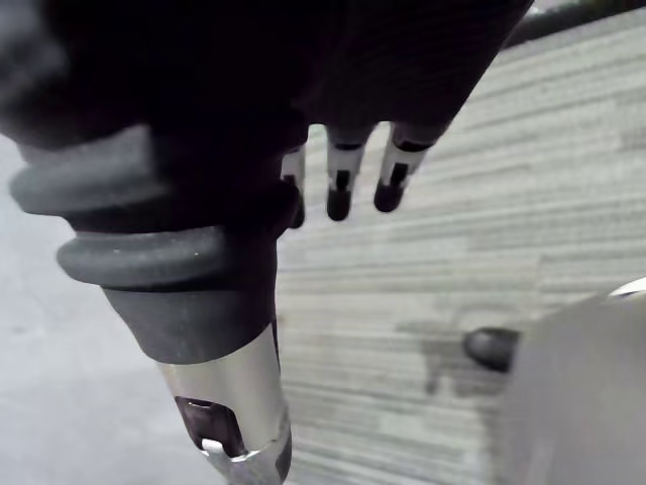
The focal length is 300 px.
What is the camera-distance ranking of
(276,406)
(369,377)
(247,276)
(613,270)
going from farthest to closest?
(369,377) → (613,270) → (276,406) → (247,276)

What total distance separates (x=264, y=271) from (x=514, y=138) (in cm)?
58.8

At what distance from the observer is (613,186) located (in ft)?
1.420

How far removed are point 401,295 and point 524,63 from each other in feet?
1.470

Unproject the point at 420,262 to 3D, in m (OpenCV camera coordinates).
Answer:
(0.186, 0.013, 0.537)

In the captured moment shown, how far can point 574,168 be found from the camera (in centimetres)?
45.8

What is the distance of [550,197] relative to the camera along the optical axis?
0.466 m

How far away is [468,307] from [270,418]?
0.488 meters

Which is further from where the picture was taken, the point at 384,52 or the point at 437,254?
the point at 437,254

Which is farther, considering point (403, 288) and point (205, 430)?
point (403, 288)

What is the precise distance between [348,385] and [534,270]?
0.356 meters

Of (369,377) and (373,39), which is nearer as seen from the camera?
(373,39)

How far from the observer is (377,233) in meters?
0.585

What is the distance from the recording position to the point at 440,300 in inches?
20.12

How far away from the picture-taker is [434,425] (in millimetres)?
479

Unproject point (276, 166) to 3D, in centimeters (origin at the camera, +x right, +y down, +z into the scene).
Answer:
(-0.8, -1.7, 6.0)

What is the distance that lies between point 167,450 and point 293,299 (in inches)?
12.89

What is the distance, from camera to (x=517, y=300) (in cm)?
46.1

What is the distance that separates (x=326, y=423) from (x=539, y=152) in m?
0.584

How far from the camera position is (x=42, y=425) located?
1.142ft

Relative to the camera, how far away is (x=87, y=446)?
1.268 ft

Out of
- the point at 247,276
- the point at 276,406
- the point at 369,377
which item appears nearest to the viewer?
the point at 247,276

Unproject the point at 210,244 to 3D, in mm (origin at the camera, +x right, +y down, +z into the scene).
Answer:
(-18, -2, 52)
